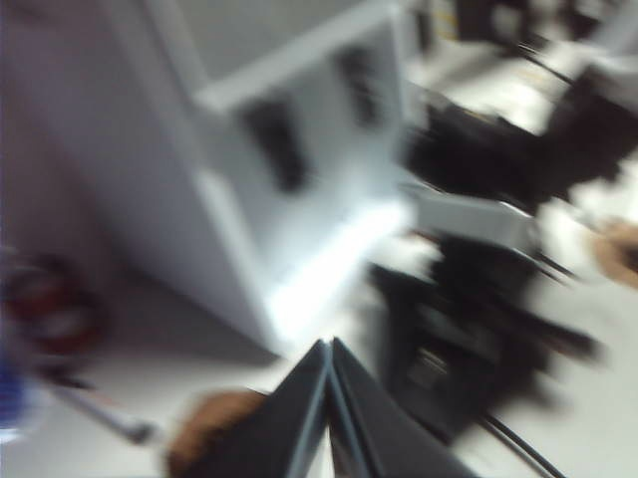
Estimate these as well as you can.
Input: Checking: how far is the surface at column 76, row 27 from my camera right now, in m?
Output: Approx. 0.254 meters
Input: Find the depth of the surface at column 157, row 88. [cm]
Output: Approx. 24.9 centimeters
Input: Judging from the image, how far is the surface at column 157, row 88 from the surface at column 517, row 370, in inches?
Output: Approx. 12.2 inches
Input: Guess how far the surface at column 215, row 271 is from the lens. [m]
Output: Approx. 0.365 meters
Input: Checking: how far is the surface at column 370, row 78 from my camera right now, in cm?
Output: Approx. 37.7 centimeters
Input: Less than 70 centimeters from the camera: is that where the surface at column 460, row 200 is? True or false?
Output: True
